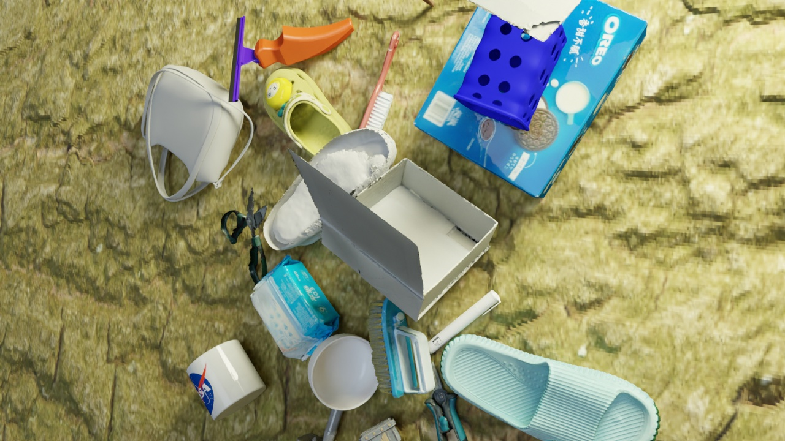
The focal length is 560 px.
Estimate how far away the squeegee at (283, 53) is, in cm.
84.5
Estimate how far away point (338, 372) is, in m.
0.782
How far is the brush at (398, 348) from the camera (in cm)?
78.3
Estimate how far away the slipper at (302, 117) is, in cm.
84.0
